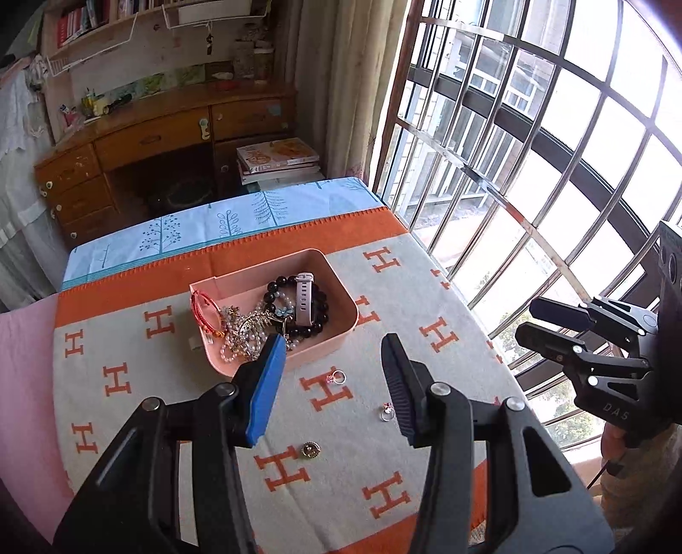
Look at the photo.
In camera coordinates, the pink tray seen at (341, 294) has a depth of 0.326 metres.
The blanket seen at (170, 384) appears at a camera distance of 0.248 metres.
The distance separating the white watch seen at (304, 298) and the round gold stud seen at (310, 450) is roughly 0.167 metres.
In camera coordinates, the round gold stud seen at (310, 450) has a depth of 0.227 metres.
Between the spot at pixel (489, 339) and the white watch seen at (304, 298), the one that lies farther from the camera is the spot at pixel (489, 339).
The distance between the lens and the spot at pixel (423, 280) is 0.403 metres.
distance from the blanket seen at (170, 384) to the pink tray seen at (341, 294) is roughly 0.243 metres
